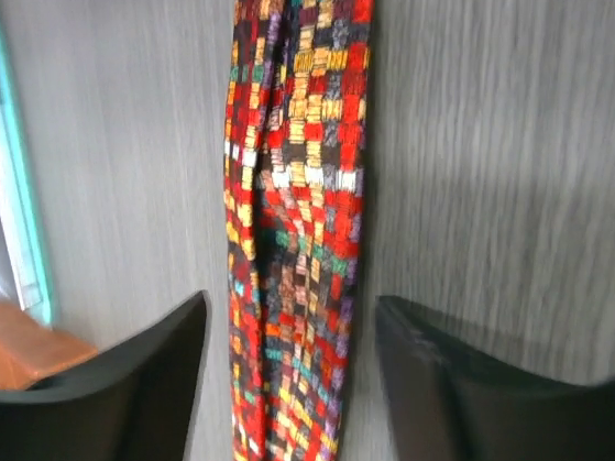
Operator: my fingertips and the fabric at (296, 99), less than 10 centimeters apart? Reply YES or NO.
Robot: YES.
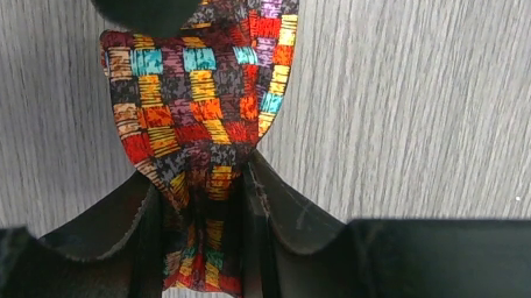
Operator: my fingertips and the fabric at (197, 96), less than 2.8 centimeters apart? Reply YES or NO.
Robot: NO.
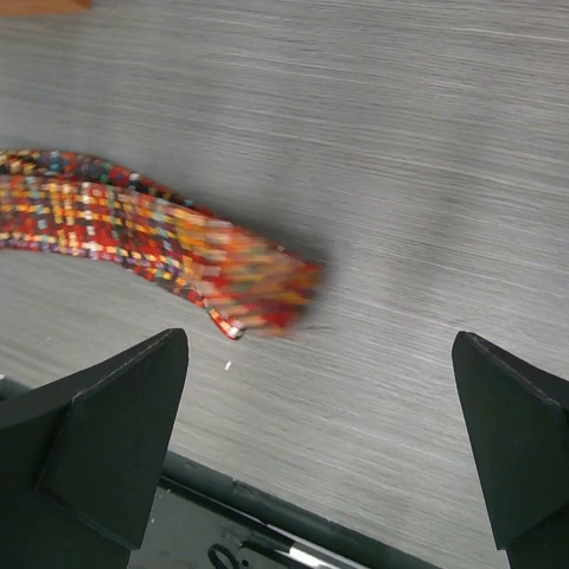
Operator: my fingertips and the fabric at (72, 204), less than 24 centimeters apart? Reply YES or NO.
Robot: NO.
